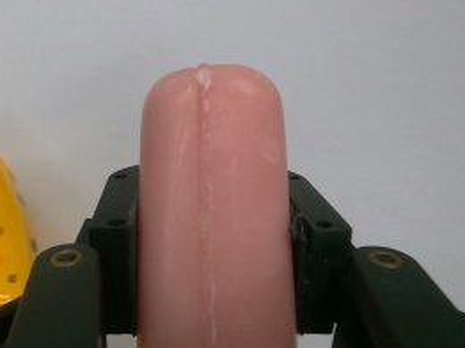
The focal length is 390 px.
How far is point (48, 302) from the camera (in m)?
0.063
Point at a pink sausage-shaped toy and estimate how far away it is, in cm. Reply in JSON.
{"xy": [217, 332], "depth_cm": 7.5}
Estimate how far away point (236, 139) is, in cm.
8.4
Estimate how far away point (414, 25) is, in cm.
25.6
